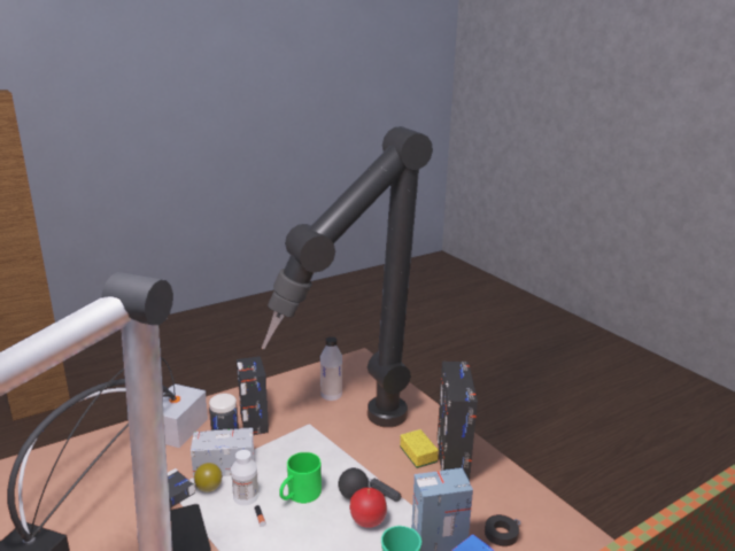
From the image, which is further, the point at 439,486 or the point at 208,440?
the point at 208,440

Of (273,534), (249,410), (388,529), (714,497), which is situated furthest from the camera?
(249,410)

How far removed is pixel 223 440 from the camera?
143.8cm

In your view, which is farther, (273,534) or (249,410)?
(249,410)

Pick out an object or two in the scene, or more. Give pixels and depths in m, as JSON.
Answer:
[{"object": "screwdriver", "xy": [385, 489], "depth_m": 1.384}, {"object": "ball", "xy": [351, 481], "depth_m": 1.349}, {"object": "box", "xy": [253, 395], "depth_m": 1.538}]

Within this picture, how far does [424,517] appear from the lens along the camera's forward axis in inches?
46.81

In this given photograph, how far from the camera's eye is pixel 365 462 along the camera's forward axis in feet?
4.919

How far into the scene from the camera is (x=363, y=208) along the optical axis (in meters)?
1.354

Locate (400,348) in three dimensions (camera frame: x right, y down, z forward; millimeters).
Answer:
(78, 174, 1564)

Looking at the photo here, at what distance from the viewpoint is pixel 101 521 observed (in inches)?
51.82

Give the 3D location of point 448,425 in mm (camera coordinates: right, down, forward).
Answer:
(170, 316, 1382)

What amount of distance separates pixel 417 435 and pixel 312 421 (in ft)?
0.897

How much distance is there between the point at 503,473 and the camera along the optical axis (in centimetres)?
147.2

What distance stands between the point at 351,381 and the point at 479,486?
19.81 inches

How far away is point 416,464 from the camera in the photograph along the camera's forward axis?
1.477m

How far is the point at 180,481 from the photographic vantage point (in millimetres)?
1385

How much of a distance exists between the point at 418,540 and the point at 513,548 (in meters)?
0.228

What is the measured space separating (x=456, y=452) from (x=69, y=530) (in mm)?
796
